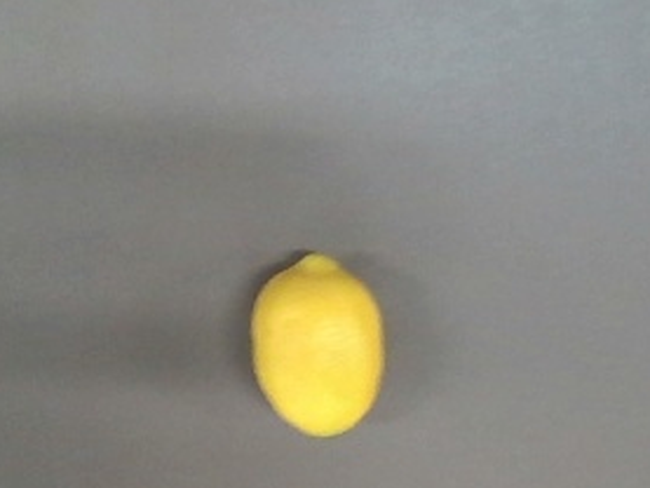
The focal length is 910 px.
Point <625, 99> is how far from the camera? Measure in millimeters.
About 456 millimeters.
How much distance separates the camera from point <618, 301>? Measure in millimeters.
About 474 millimeters.
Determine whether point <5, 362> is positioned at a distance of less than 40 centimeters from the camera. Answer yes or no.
No.
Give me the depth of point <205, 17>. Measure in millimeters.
About 454 millimeters.
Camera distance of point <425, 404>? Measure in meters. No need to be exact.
About 0.49 meters.
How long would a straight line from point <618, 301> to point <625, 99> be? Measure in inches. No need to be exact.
About 4 inches.
